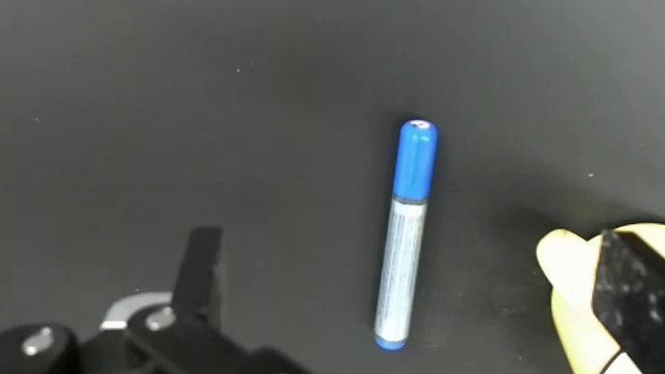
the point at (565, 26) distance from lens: 32 centimetres
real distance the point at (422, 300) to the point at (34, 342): 30 centimetres
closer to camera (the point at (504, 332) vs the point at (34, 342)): The point at (34, 342)
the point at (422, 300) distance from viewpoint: 39 centimetres
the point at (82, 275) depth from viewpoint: 39 centimetres
